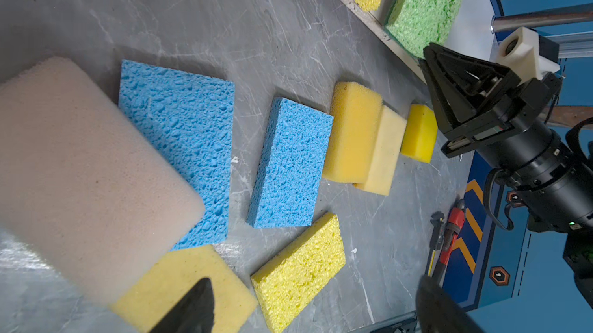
Tell me how long the small yellow sponge at pixel 298,272 is, end to end. I need it in centimetres.
Answer: about 12.2 centimeters
how far between the small yellow sponge at pixel 298,272 and the blue sponge at pixel 284,194
I need it in centimetres.
Answer: about 9.4 centimeters
